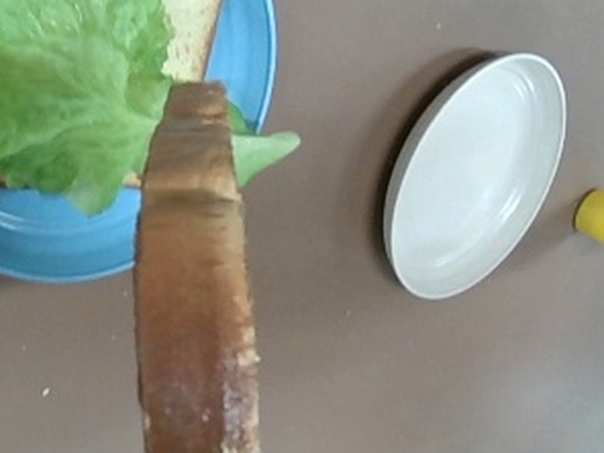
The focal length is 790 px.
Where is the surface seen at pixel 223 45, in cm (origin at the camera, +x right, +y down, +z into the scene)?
(-4.2, -9.4, 41.7)

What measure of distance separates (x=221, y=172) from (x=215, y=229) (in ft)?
0.064

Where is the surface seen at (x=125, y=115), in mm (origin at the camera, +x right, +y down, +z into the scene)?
(-80, -50, 358)

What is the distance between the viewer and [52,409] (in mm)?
457

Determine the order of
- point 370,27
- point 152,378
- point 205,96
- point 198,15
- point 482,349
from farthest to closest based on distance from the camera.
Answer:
point 482,349
point 370,27
point 198,15
point 205,96
point 152,378

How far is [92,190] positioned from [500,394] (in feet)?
2.096

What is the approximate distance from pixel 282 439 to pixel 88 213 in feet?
1.081

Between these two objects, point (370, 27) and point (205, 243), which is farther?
point (370, 27)

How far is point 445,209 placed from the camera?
2.089 feet

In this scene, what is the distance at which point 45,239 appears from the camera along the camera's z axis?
39.0cm

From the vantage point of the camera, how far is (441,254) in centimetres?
65.2

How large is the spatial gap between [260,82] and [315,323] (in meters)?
0.227

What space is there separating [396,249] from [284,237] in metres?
0.101

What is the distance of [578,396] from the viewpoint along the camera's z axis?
3.458 feet

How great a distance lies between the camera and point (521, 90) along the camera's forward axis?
24.62 inches

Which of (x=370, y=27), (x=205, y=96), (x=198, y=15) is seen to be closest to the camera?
(x=205, y=96)

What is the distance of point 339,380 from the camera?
65.0 centimetres

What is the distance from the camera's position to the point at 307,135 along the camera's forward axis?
19.90 inches

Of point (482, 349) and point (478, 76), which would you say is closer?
point (478, 76)

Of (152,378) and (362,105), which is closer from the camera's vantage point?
(152,378)

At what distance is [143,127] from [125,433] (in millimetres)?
234

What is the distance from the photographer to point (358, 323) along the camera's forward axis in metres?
0.633

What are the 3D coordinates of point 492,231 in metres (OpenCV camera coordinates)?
(0.161, 0.005, 0.681)
